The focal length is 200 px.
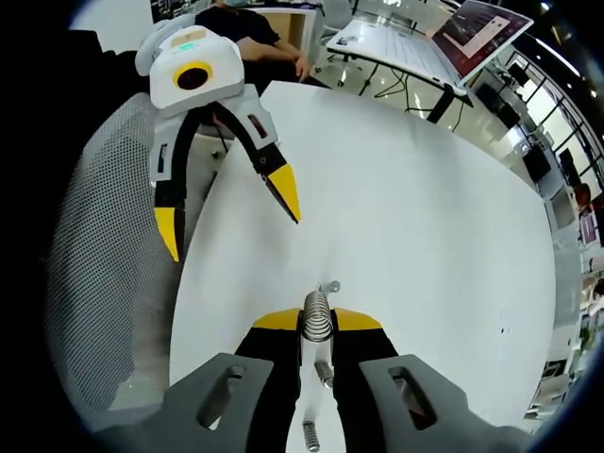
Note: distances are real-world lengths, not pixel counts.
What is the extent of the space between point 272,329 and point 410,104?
7.546 feet

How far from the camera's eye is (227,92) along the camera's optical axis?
128 mm

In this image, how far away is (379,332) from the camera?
0.242ft

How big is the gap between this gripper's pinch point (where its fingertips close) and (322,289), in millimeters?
95

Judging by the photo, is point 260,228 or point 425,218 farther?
point 425,218

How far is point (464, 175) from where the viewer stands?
13.48 inches

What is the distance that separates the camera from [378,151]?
324 millimetres

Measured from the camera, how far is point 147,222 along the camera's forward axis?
18.3 cm

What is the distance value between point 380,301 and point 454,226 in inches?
7.84

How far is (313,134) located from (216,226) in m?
0.217

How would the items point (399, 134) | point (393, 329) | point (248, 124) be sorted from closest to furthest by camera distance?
point (248, 124) < point (393, 329) < point (399, 134)

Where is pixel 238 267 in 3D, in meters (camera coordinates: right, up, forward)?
(-0.087, -0.053, 0.228)

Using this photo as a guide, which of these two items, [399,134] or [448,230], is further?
[399,134]

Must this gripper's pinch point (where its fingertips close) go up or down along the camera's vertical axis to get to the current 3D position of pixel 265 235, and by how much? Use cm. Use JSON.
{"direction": "up", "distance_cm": 4.7}

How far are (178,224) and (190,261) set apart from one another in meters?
0.104

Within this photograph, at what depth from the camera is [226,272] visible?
22.4 cm

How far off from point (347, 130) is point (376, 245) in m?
0.215

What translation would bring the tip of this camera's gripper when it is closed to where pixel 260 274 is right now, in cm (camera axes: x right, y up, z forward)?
(-6.3, 0.1, 10.3)

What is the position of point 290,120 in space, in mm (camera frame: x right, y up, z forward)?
(-36, 188, 330)

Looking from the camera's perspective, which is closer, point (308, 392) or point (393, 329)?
point (308, 392)

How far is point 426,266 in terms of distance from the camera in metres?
0.254

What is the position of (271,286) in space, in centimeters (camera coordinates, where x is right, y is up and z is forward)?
(-4.5, -7.4, 22.4)

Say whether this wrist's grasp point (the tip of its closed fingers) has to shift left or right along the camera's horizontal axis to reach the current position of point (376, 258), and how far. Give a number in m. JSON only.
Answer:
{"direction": "right", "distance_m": 0.083}

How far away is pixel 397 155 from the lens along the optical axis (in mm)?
328

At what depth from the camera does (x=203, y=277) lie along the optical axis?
217 mm

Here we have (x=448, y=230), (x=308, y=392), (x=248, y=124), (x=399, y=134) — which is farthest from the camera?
(x=399, y=134)

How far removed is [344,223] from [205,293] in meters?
0.203
